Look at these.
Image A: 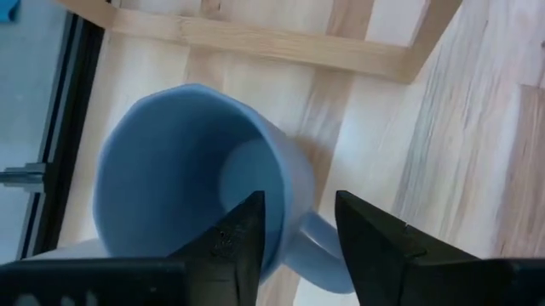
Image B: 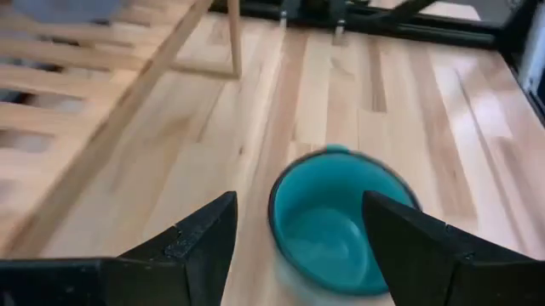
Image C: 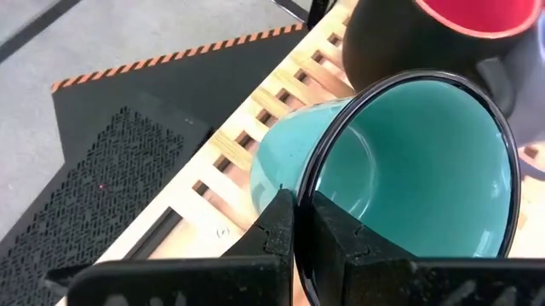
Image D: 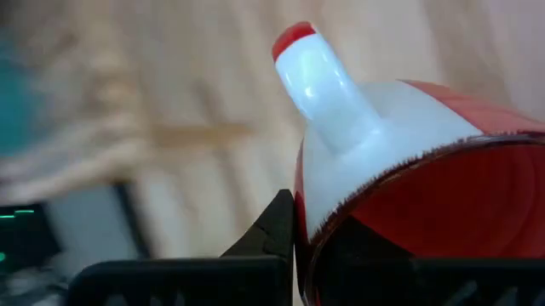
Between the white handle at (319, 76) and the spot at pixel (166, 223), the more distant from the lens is the spot at pixel (166, 223).
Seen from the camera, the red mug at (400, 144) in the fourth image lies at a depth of 7.1 centimetres.
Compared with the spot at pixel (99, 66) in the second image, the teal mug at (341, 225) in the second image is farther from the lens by 12.2 centimetres.
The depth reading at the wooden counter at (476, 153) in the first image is 17.4 centimetres.
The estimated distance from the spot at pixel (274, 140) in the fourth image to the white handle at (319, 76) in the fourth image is 34.1 centimetres.
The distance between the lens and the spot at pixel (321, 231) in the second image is 28.2 centimetres.
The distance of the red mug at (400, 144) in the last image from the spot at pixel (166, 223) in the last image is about 47.5 centimetres.
